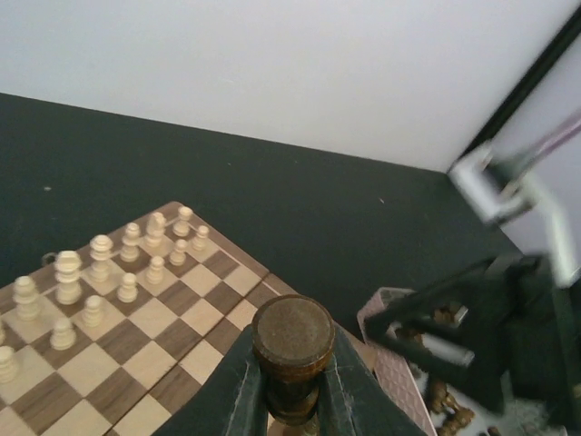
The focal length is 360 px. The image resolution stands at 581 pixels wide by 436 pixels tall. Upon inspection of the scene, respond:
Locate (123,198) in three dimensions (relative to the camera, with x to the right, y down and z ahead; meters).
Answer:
(-0.204, -0.027, 0.428)

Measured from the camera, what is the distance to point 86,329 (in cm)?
27.9

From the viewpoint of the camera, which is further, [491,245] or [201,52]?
[491,245]

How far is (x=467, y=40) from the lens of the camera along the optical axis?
2.222ft

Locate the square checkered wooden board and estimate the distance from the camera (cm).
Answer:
[195,313], 32.4 cm

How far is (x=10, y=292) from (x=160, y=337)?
0.122 meters

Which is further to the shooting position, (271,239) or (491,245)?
(491,245)

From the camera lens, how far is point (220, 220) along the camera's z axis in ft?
1.516

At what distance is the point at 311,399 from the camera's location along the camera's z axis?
0.268ft

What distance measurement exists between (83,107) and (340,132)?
471mm

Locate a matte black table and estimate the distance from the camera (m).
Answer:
[272, 201], 0.535 m

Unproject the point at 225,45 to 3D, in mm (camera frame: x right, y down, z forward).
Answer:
(-105, -276, 559)

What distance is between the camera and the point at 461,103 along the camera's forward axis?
0.785m

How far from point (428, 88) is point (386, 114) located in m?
0.098

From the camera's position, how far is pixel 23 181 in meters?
0.392

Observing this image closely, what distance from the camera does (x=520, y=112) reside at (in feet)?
2.631

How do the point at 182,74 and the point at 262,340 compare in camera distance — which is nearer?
the point at 262,340

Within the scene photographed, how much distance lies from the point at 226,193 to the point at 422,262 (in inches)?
12.74

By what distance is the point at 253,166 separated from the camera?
58.6cm
